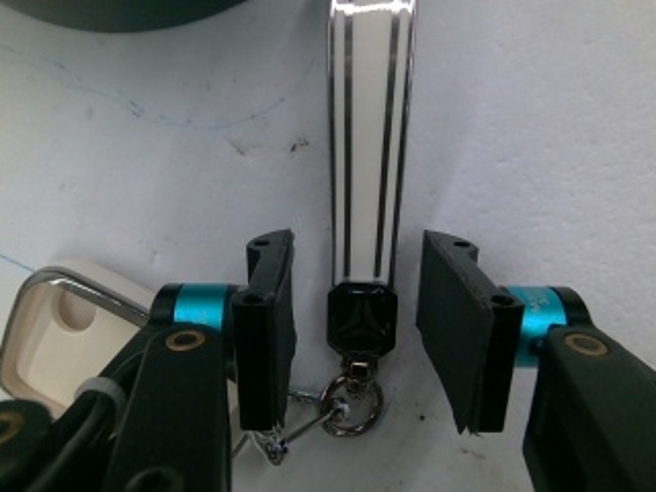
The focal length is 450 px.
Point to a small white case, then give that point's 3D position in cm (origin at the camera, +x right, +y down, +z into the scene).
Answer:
[48, 329], at (-8.0, 2.4, 12.4)

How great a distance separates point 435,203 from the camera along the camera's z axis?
0.361 feet

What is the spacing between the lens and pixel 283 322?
79 millimetres

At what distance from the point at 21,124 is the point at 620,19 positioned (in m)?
0.151

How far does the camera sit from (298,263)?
115 mm

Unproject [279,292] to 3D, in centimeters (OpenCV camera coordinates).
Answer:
(-0.8, 0.8, 7.5)

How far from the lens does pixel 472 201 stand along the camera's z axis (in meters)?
0.109

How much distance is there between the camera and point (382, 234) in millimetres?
91

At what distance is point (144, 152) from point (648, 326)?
0.436ft

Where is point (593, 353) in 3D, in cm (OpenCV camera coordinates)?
(3.8, 1.6, 6.5)

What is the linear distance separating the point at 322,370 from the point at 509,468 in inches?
2.14

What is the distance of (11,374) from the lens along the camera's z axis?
4.91 inches

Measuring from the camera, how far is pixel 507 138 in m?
0.106

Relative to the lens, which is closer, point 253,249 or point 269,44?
point 253,249

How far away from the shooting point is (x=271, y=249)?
8.7 centimetres

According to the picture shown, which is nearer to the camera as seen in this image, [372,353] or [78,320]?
[372,353]

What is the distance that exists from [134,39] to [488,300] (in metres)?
0.106

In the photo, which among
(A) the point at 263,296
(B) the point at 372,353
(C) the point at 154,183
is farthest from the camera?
(C) the point at 154,183

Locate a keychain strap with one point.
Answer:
[372, 144]

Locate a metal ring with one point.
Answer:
(351, 402)
